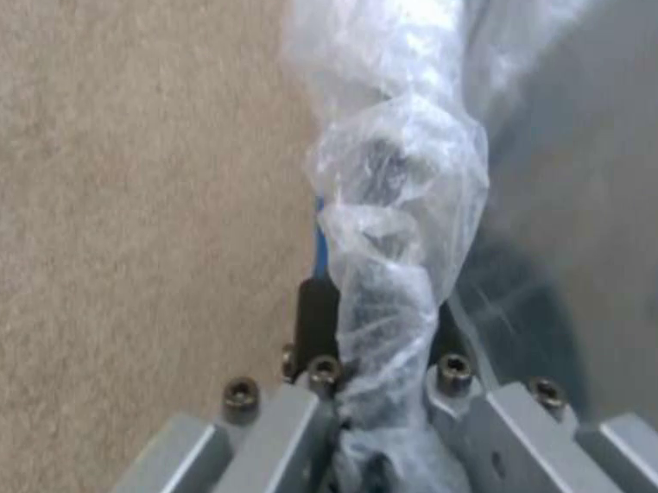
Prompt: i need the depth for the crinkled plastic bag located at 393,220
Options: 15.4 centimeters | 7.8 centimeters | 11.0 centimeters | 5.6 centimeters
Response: 11.0 centimeters

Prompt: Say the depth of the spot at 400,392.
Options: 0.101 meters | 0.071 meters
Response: 0.101 meters

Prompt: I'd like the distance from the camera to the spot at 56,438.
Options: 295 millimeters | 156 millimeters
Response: 295 millimeters

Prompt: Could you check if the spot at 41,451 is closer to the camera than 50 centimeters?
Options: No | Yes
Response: Yes

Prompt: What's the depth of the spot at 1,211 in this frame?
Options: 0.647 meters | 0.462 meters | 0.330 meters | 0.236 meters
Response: 0.330 meters

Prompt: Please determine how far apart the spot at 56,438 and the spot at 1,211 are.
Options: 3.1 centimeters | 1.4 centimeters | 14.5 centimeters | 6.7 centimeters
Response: 14.5 centimeters

